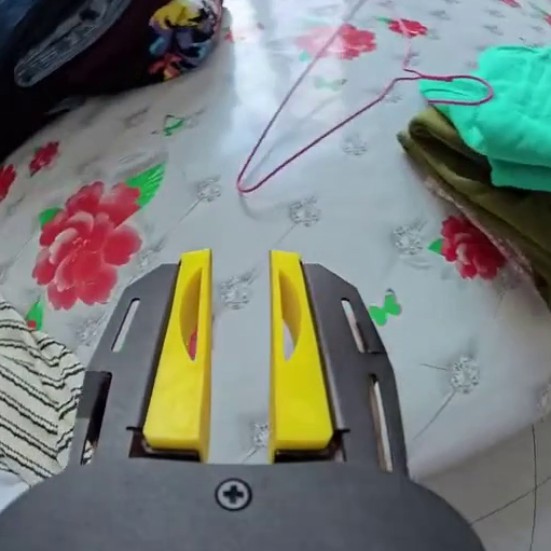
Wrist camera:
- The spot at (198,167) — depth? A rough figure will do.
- approx. 15 in
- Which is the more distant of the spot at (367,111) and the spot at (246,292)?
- the spot at (367,111)
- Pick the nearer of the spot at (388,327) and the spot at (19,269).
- the spot at (388,327)
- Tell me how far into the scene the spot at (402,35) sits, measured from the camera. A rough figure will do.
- approx. 17 in
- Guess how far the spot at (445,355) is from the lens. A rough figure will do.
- approx. 11 in
